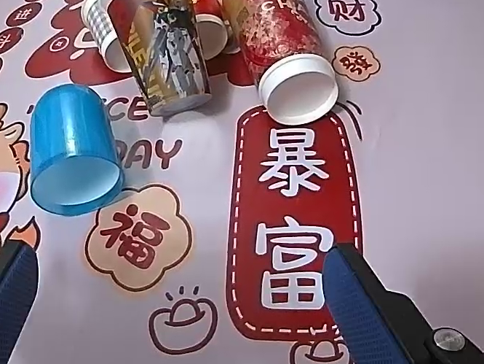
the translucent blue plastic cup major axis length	108 mm.
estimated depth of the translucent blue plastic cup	333 mm.
